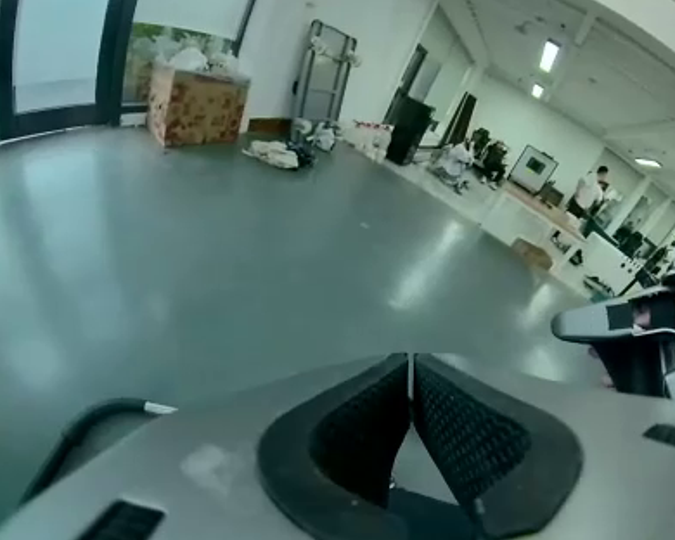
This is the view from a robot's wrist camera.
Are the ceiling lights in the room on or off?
They're on
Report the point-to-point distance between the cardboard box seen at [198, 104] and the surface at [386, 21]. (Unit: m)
2.22 meters.
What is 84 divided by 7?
12
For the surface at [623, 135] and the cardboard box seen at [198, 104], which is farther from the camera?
The surface at [623, 135].
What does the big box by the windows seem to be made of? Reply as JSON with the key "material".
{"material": "cardboard"}
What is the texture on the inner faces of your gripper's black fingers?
They are covered in a grid of small raised bumps.
